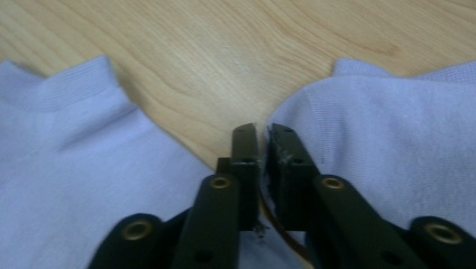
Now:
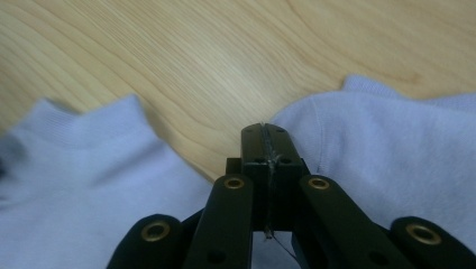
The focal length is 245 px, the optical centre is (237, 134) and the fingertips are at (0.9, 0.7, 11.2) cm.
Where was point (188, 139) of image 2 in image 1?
[162, 105]
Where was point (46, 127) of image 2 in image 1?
[9, 89]
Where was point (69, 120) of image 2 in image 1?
[34, 83]
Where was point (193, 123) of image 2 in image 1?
[169, 90]
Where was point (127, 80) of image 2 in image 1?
[100, 45]
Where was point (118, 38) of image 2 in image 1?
[91, 4]
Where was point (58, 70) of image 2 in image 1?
[25, 33]
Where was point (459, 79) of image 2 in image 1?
[434, 51]
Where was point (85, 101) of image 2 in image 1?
[54, 66]
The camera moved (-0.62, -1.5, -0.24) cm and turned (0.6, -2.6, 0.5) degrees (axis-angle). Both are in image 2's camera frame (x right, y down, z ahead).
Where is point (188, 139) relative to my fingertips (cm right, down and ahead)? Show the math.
Same point in image 1: (162, 105)
Lens distortion: small
Corrected for the turn = (162, 105) rotated by (-0.6, 2.6, -0.5) degrees = (174, 109)
Parallax in y = 109 - 139 = -30 px
Pixels from centre = 109 - 134 = -25 px
Depth = (focal length · move down - pixels from centre · move ahead) / parallax = (245 · (-1.5) - (-25) · (-0.24)) / (-30) = (-367.5 - 6) / (-30) = -373.5 / (-30) = 12.4 cm
Right of the camera = (x - centre x) · depth / focal length = (188 - 237) · 12.4 / 245 = -2.5 cm
Down from the camera = (y - centre y) · depth / focal length = (139 - 134) · 12.4 / 245 = 0.3 cm
From the fingertips = (right, down, depth) - fingertips = (-2.5, 0.3, 12.4) - (0.9, 0.7, 11.2) = (-3.4, -0.4, 1.2) cm
Would closing now pinch that exact spot? maybe
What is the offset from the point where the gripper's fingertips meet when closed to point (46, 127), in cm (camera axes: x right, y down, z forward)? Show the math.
Same point in image 1: (9, 89)
Lens distortion: small
Corrected for the turn = (9, 89) rotated by (-0.6, 2.6, -0.5) degrees = (29, 95)
Parallax in y = 95 - 127 = -32 px
Pixels from centre = 95 - 134 = -39 px
Depth = (focal length · move down - pixels from centre · move ahead) / parallax = (245 · (-1.5) - (-39) · (-0.24)) / (-32) = (-367.5 - 9.36) / (-32) = -376.86 / (-32) = 11.8 cm
Right of the camera = (x - centre x) · depth / focal length = (46 - 237) · 11.8 / 245 = -9.2 cm
Down from the camera = (y - centre y) · depth / focal length = (127 - 134) · 11.8 / 245 = -0.3 cm
From the fingertips = (right, down, depth) - fingertips = (-9.2, -0.3, 11.8) - (0.9, 0.7, 11.2) = (-10.1, -1.0, 0.6) cm
Would closing now pinch that exact spot? no
